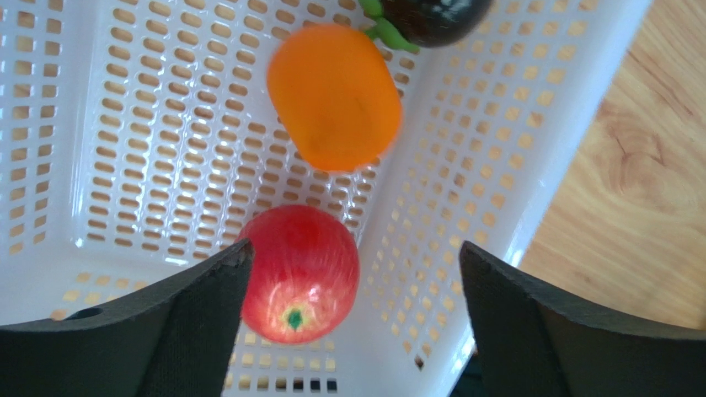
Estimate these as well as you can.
Q1. Tell me how far into the scene the orange fruit @ column 336, row 95 sits, measured from the camera. (in centimetres)
A1. ~17.1cm

Q2. How far from the camera would you say the red apple @ column 303, row 273 is (centimetres)?
A2. ~19.0cm

Q3. Could you estimate how much farther the white basket @ column 124, row 165 is from the camera than the dark purple fruit @ column 435, row 16 (centimetres)?
A3. ~3.8cm

Q4. How far away does the point at column 449, row 149 sit from the point where this was shot (centimetres)?
A4. ~20.7cm

Q5. Find the distance between the point at column 1, row 160 and the camera. (in centimetres)
A5. ~17.3cm

